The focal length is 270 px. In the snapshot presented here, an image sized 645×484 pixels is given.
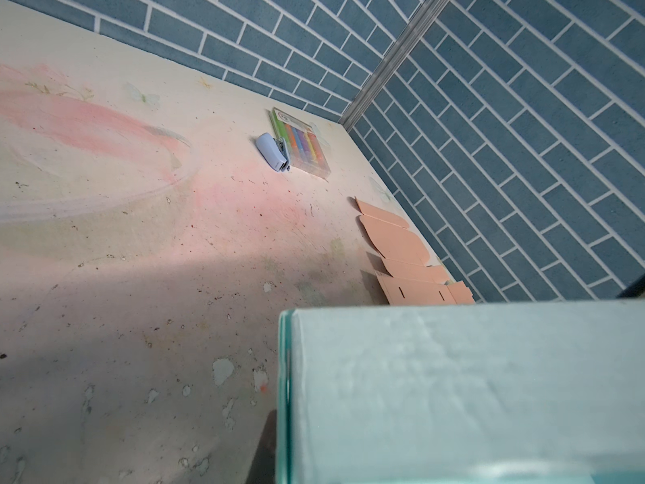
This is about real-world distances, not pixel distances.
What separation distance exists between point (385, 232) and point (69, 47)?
0.559 metres

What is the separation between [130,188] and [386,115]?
758 mm

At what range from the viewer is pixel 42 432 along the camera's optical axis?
5.01 inches

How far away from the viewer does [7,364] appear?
133mm

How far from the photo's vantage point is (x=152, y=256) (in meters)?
0.230

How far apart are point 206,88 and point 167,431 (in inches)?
19.02

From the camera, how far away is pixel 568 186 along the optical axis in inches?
24.85

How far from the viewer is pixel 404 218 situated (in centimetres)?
72.3

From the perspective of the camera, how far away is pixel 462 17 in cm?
72.8

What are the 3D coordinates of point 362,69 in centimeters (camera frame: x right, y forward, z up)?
(10.2, 79.5, 43.3)

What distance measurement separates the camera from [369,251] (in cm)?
50.3

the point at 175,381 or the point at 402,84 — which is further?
the point at 402,84

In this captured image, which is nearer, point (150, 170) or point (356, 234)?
point (150, 170)

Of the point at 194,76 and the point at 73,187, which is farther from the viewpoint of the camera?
the point at 194,76

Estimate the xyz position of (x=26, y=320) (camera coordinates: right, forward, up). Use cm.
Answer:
(-19.2, 15.0, -4.6)

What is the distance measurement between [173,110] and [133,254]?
243 millimetres

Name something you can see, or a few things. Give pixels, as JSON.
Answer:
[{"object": "pale blue panel", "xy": [478, 398]}]

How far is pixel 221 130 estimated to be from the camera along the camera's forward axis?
42.0cm
